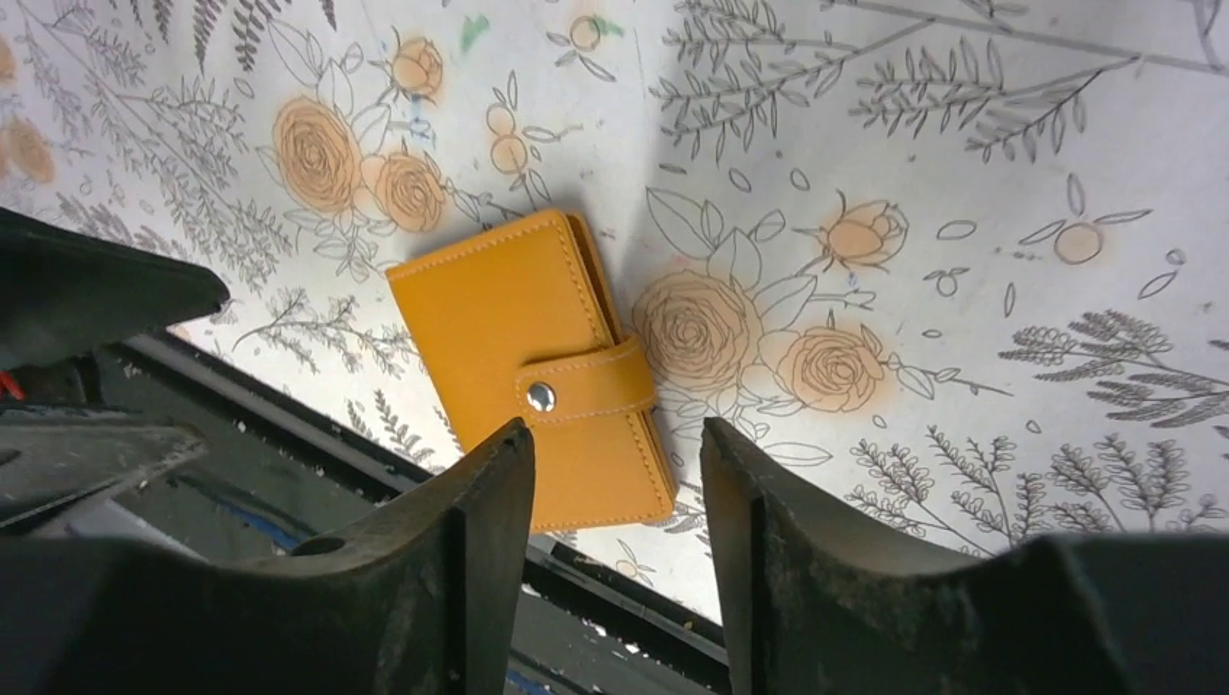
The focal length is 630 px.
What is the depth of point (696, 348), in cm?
19.1
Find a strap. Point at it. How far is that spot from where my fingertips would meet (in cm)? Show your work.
Where the fingertips would meet: pixel (617, 432), depth ≈ 14.9 cm
Strap: pixel (599, 382), depth ≈ 18.7 cm
Forward = object depth − fingertip depth = 18.7 − 14.9 = 3.8 cm
Right of the fingertips ≈ -0.6 cm
Down from the fingertips ≈ -1.0 cm
Total distance = √(forward² + right² + down²) = √(3.8² + (-0.6)² + (-1.0)²) = 4.0 cm
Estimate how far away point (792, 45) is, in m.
0.149
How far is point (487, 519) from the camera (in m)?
0.100
